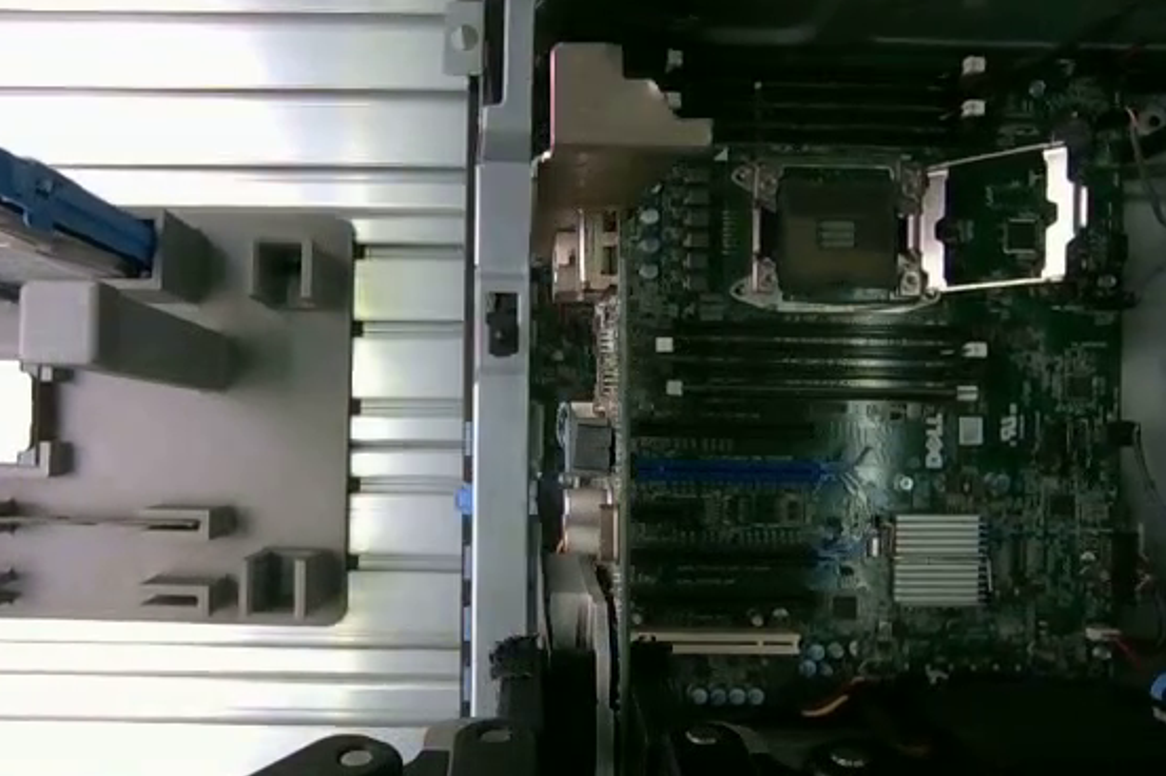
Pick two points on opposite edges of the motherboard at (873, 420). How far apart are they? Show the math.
Real size ~ 25.9 cm
Opposite edges: (851, 149), (895, 674)
Size in the image = sqrt((895 - 851)**2 + (674 - 149)**2) = 527 px
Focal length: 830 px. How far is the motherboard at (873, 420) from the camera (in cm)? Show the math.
Depth = focal length * real size / size in the image = 830 * 25.9 / 527 = 40.8 cm
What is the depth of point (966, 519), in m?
0.398
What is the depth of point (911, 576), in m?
0.400
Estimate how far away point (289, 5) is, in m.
0.427
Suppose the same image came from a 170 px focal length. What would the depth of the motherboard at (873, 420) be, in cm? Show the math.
Depth = focal length * real size / size in the image = 170 * 25.9 / 527 = 8.4 cm
